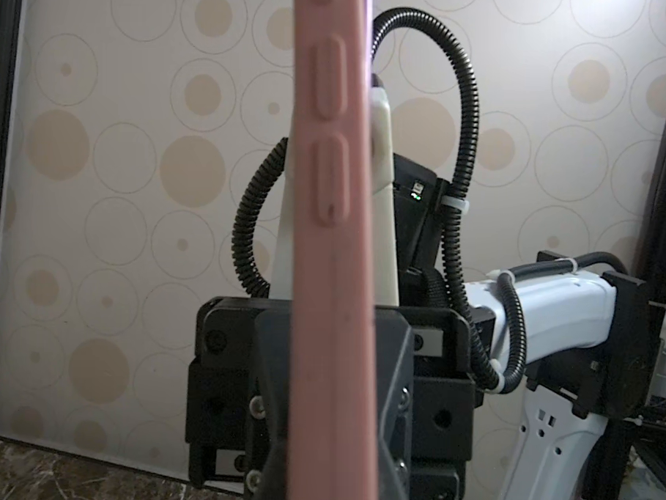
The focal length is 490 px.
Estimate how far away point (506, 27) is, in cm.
71.4
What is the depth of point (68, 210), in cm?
79.7
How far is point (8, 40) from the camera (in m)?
0.759
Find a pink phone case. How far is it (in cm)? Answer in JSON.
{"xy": [332, 449], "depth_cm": 6.0}
